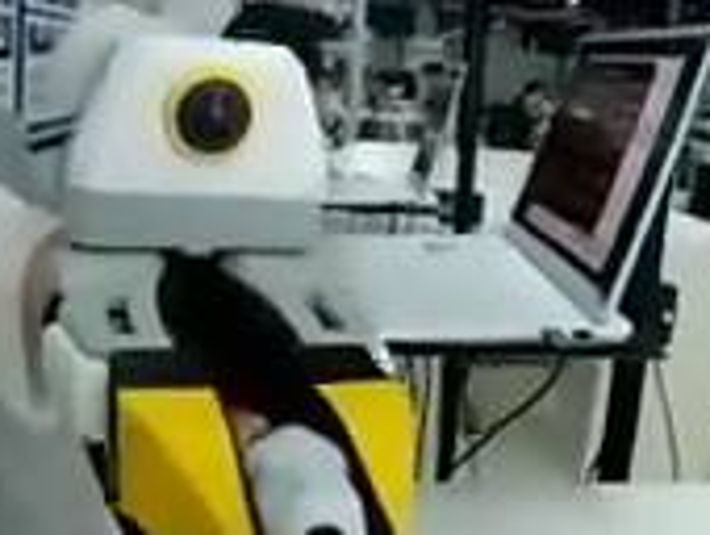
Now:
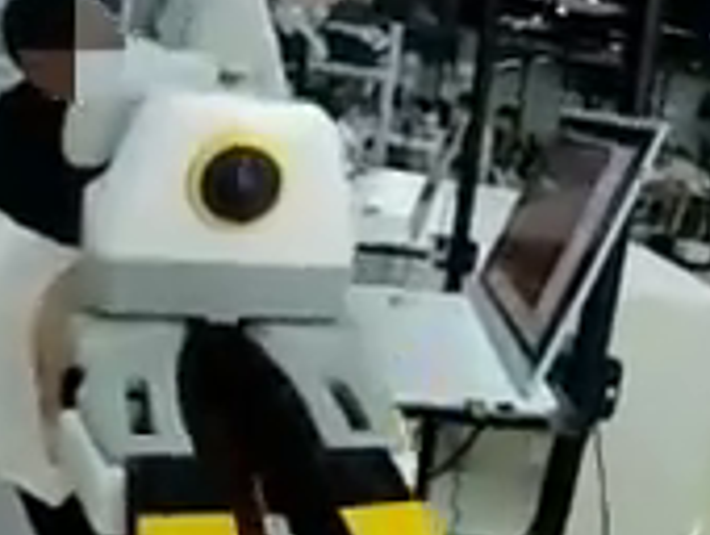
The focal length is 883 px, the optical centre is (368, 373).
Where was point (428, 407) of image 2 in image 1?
[501, 339]
